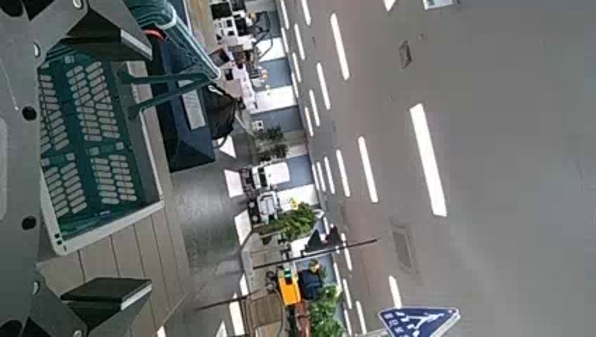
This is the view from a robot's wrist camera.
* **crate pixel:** [87, 141]
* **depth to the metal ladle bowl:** Not in frame
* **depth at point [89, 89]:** 15.0 inches
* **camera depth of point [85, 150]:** 15.1 inches
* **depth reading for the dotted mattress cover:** Dotted mattress cover not found
